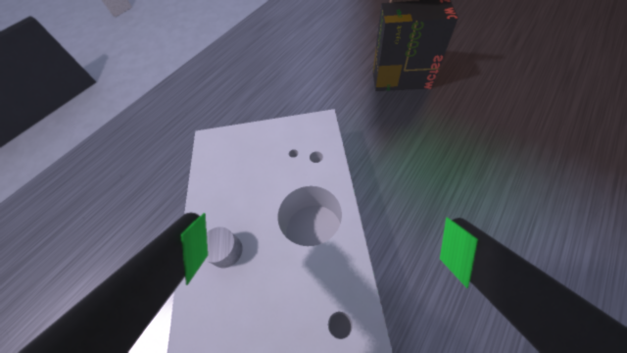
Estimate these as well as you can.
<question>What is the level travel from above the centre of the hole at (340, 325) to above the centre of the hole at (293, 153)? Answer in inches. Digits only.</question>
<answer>4.8</answer>
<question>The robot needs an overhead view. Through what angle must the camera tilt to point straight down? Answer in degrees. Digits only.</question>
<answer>31</answer>
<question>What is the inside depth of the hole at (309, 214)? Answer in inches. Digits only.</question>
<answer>1.4</answer>
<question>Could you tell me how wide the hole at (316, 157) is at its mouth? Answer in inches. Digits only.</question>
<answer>0.4</answer>
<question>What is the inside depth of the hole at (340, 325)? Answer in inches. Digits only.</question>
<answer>0.8</answer>
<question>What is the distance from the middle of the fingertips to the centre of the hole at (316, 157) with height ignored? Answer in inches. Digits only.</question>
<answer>3.3</answer>
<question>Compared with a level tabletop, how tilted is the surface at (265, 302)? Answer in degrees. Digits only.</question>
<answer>0</answer>
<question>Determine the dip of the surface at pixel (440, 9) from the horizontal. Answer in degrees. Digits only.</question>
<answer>0</answer>
